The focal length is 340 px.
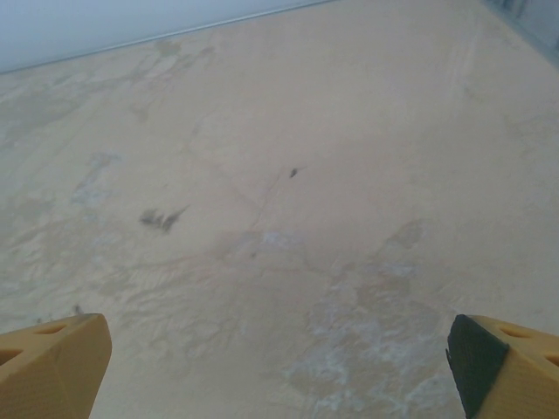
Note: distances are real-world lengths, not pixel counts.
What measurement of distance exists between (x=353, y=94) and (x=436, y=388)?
22.2 cm

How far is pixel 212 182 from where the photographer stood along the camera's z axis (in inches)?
9.97

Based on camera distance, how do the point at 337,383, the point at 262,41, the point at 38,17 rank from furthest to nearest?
the point at 38,17 → the point at 262,41 → the point at 337,383

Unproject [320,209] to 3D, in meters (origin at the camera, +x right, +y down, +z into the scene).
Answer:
(0.028, 0.002, 0.223)

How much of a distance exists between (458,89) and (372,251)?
0.546 ft

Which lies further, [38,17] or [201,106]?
[38,17]

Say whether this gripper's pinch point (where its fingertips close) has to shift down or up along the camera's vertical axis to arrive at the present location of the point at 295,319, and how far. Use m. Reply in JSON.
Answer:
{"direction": "down", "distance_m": 0.026}

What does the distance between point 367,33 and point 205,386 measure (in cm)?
33.9

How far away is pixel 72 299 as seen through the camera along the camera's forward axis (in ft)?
0.694

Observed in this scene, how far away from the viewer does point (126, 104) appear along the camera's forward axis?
333 mm

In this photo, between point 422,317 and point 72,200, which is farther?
point 72,200

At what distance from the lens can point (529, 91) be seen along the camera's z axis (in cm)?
25.9

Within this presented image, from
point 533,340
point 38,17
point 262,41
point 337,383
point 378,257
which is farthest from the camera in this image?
point 38,17

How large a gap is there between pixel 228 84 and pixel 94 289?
21.3cm

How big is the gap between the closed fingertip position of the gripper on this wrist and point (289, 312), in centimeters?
9.5

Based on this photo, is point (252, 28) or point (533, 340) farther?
point (252, 28)

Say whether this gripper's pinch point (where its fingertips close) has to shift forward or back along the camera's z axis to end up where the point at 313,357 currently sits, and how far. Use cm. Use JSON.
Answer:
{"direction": "forward", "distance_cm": 7.7}

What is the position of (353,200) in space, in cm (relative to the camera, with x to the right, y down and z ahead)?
(4.9, -0.5, 22.4)

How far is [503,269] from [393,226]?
6.1cm

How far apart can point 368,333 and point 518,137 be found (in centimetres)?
17.5

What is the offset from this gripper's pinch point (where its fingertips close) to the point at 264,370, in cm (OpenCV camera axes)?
(-0.7, 4.7, 7.7)

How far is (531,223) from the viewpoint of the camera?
0.195m

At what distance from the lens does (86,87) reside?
0.365 m

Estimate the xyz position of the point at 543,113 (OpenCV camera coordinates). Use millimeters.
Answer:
(190, -67, 244)

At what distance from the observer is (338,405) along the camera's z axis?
0.515 feet

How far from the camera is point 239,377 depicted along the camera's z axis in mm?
170

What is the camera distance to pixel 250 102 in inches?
11.95
